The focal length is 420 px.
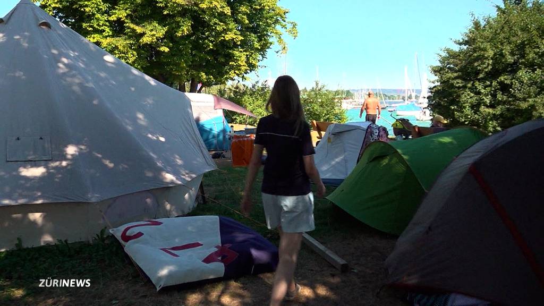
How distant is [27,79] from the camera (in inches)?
220

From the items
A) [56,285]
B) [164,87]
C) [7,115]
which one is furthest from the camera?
[164,87]

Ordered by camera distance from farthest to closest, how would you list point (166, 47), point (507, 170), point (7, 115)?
point (166, 47) > point (7, 115) > point (507, 170)

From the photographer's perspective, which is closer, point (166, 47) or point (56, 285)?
point (56, 285)

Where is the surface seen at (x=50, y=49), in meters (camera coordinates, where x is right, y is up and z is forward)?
(-3.19, 1.49, 6.00)

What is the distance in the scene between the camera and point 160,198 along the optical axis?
19.6 ft

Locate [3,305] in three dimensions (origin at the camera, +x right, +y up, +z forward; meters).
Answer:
(-2.43, -1.38, 3.78)

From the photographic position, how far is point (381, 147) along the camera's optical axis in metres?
6.05

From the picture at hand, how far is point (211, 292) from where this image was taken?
406cm

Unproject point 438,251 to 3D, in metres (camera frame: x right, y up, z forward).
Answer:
(1.37, -0.81, 3.43)

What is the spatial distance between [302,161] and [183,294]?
184cm

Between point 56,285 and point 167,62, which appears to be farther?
point 167,62

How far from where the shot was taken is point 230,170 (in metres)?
11.6

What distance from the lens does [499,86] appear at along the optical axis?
42.6 feet

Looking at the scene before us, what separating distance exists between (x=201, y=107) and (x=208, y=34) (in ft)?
17.1

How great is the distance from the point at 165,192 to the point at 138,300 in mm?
2316

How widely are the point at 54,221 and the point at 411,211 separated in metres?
4.51

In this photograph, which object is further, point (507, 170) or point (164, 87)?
point (164, 87)

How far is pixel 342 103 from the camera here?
2416cm

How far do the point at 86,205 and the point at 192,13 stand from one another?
53.1 feet

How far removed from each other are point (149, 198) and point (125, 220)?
45 cm

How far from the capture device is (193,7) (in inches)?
754

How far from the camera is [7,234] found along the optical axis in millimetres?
4969
